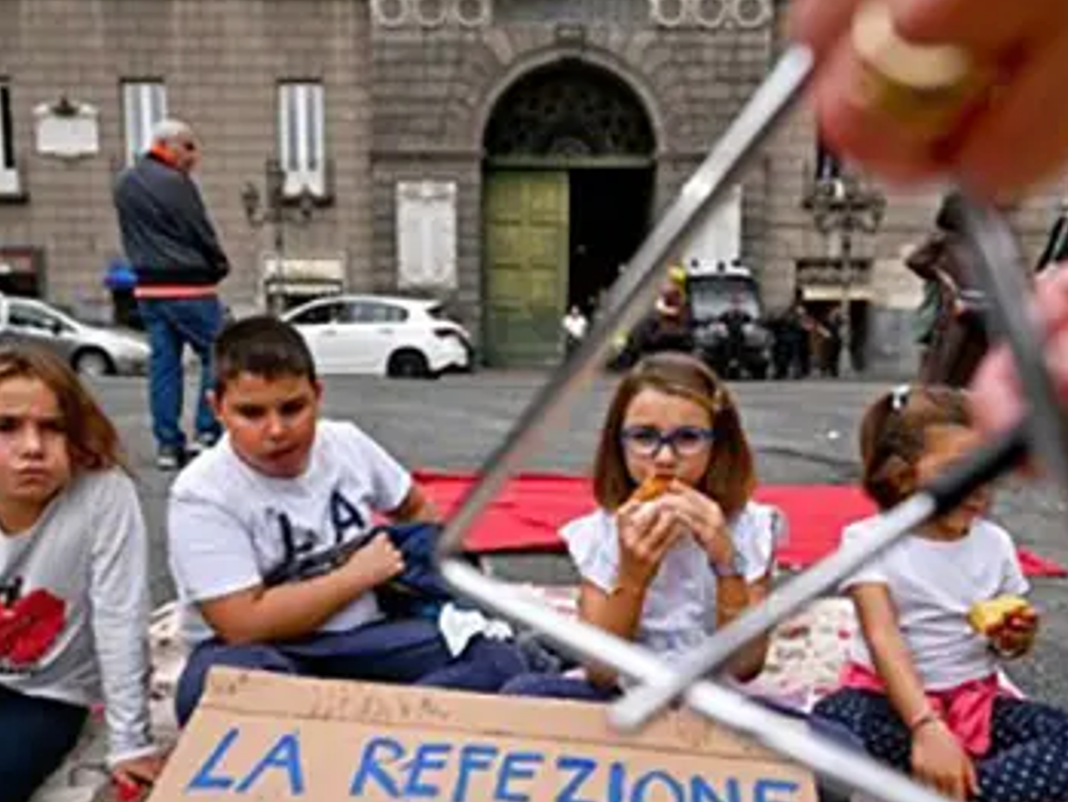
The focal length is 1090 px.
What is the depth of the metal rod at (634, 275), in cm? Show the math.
Opposite edges: (809, 52), (440, 546)
Actual span: about 23.2 cm
Apparent span = sqrt((809 - 440)^2 + (546 - 52)^2) = 617 px
Distance from the camera = focal length * actual span / apparent span = 1090 * 23.2 / 617 = 41.0 cm
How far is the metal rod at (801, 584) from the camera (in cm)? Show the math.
Opposite edges: (614, 722), (1026, 434)
Actual span: about 17.0 cm
Apparent span = sqrt((1026 - 614)^2 + (722 - 434)^2) = 503 px
Distance from the camera = focal length * actual span / apparent span = 1090 * 17.0 / 503 = 36.8 cm
